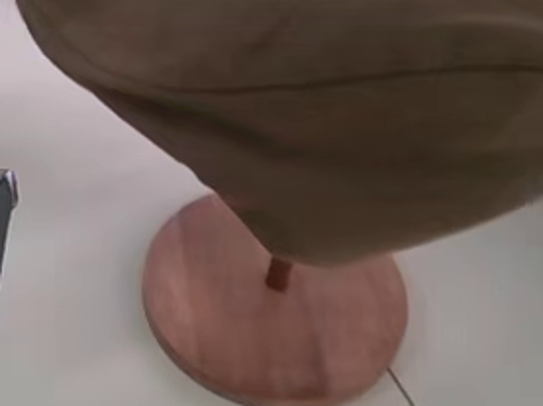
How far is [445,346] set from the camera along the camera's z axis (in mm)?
445

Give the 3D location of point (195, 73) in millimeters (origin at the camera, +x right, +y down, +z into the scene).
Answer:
(-22, -37, 219)

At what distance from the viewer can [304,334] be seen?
1.375 ft

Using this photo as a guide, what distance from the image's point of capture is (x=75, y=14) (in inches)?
9.49

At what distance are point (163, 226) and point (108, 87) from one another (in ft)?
0.736

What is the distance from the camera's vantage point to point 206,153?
23.6 cm

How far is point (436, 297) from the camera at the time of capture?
469 millimetres

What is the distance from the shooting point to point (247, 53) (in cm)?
21.3

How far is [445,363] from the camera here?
43.6 centimetres

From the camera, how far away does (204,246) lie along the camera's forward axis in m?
0.446

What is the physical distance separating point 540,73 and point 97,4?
131 millimetres

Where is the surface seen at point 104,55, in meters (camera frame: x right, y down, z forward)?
(-0.051, -0.045, 0.233)

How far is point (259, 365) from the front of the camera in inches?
15.71

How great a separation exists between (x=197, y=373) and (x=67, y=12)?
0.689 ft

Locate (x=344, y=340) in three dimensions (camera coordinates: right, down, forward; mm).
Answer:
(37, 72, 422)
